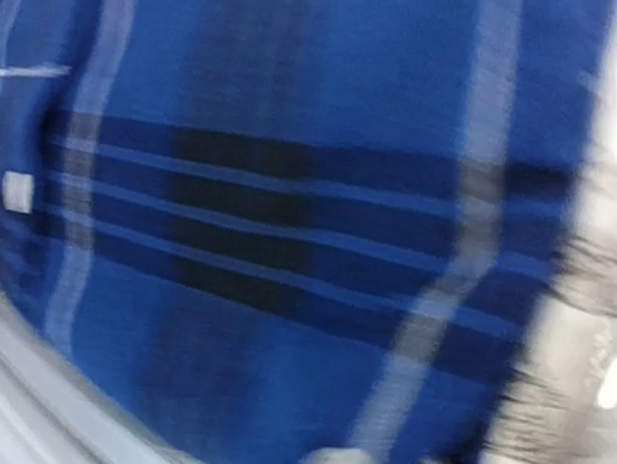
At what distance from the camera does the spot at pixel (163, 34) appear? 12.0 centimeters.
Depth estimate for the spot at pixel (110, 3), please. 13.0 centimeters.
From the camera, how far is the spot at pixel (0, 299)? 25.5 centimeters.
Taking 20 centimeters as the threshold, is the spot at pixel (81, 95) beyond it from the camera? Nope.
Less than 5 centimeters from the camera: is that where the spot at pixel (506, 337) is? Nope.
